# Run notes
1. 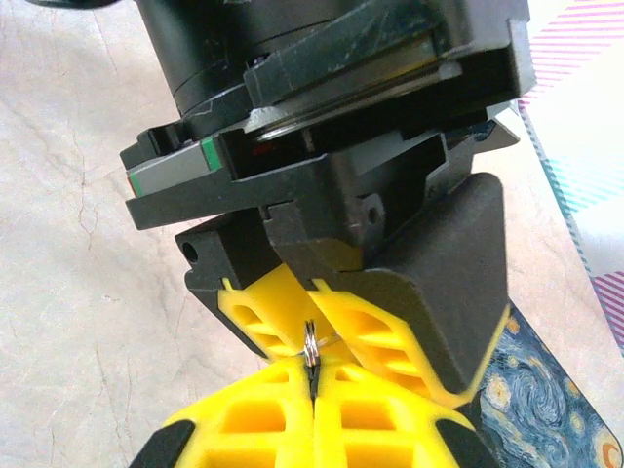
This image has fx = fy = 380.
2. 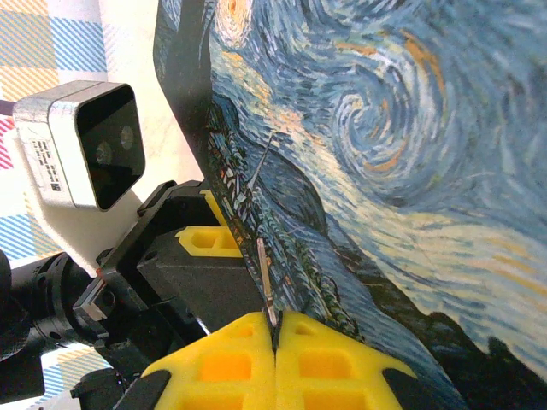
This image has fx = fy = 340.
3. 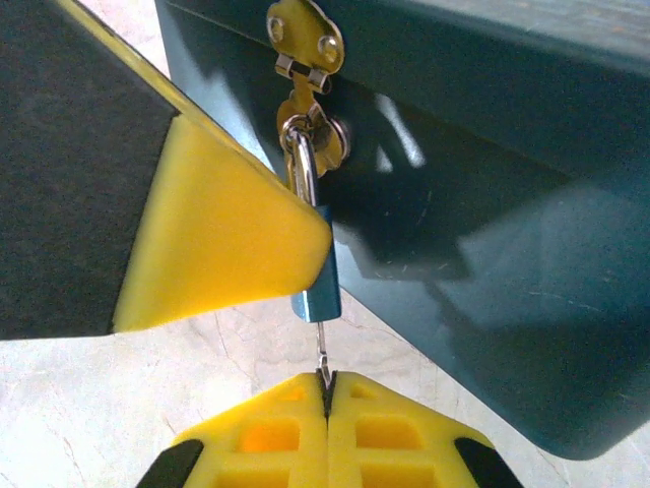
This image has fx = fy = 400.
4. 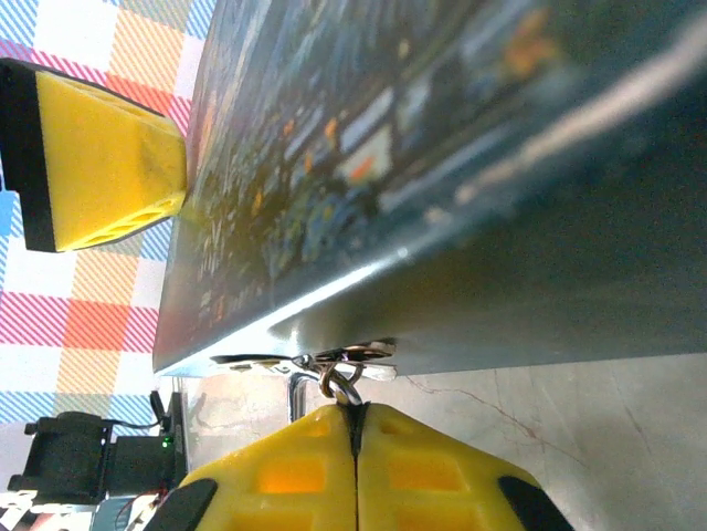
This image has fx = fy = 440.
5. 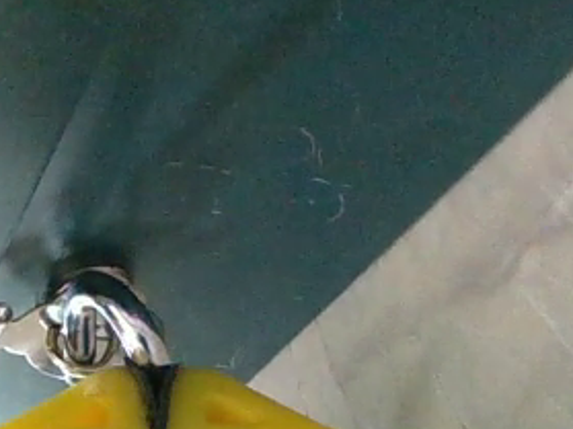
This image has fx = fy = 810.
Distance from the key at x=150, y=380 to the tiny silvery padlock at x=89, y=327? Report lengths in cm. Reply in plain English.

Just about 1.5 cm.

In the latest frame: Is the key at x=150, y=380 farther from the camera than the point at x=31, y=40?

yes

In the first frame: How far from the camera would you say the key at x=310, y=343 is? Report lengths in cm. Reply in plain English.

It's about 9.2 cm away.

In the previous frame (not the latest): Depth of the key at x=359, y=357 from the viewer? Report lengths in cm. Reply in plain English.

Close to 8.9 cm.

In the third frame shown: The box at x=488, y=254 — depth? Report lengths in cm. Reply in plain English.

7.7 cm from the camera.

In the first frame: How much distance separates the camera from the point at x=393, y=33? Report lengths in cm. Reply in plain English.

Depth: 4.5 cm.

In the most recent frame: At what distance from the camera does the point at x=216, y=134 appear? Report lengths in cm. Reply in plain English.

The point at x=216, y=134 sits about 8.2 cm away.

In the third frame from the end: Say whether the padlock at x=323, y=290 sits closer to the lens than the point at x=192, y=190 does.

no

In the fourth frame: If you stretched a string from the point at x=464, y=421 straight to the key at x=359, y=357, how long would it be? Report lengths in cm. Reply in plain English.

4.6 cm

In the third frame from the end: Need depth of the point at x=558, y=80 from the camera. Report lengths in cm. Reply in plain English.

It's roughly 5.0 cm from the lens.

